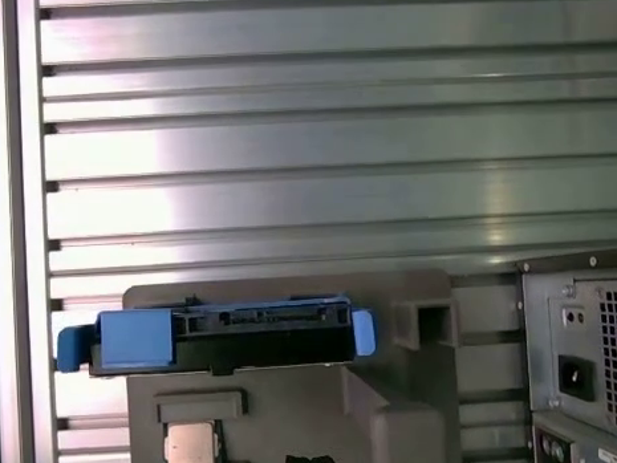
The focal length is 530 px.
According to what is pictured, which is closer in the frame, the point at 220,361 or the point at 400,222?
the point at 220,361

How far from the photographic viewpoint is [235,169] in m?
0.357

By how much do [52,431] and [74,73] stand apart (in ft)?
0.792

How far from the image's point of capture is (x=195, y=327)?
19.5cm

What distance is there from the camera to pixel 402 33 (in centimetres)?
37.6

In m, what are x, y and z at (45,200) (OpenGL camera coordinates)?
(-0.178, 0.021, -0.347)

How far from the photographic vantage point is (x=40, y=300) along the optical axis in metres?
0.336

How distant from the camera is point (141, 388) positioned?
32.9cm

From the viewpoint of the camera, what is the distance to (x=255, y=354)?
19.3 cm

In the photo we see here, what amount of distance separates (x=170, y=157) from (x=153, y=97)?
0.043 meters

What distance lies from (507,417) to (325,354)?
220 millimetres

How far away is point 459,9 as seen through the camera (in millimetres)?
381

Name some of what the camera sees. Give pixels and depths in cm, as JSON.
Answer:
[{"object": "holder", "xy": [293, 407], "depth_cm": 33.6}, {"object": "disk", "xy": [234, 337], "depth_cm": 19.4}, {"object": "processor chip", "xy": [190, 447], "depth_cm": 31.8}]

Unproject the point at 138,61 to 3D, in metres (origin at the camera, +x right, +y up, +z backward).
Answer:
(-0.116, 0.115, -0.360)

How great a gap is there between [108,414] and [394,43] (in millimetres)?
318

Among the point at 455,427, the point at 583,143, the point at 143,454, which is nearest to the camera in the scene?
the point at 143,454

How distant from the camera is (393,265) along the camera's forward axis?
359 millimetres
